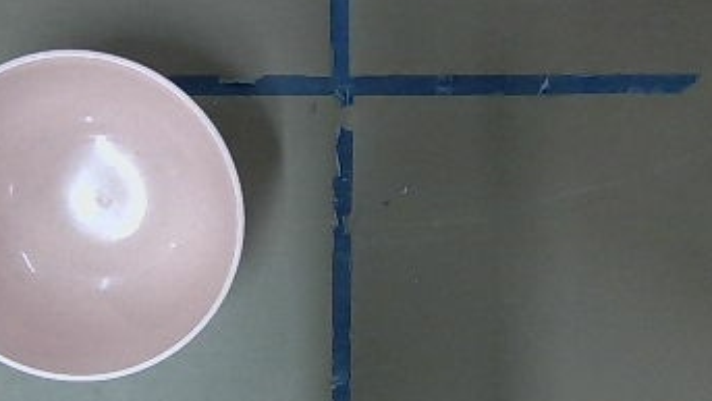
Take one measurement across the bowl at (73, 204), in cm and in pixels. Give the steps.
True span ≈ 15.0 cm
Edges: (75, 50), (75, 379)
Span in pixels = 379 - 50 = 329 px
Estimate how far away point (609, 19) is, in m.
0.491
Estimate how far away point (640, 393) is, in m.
0.520
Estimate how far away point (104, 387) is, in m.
0.511
